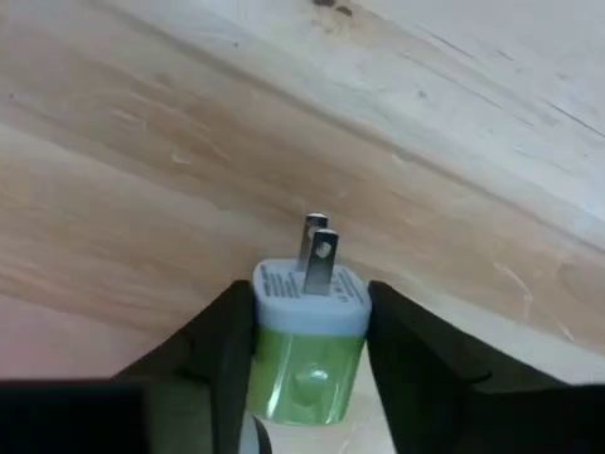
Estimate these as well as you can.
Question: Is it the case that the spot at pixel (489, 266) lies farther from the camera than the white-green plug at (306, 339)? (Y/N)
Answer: Y

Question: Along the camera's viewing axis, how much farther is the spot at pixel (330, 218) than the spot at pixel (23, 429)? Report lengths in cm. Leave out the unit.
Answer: 8.7

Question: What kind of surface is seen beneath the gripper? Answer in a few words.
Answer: A light wooden surface

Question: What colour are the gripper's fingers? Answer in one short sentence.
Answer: The gripper's fingers are black.

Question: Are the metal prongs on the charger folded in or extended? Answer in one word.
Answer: Extended

